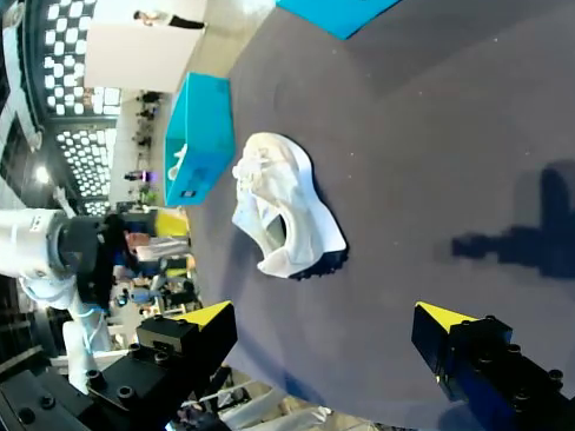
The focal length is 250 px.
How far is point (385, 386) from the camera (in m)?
0.32
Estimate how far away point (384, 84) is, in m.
0.30
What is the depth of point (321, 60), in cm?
38.1
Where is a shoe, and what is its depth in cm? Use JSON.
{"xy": [286, 211], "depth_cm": 33.6}
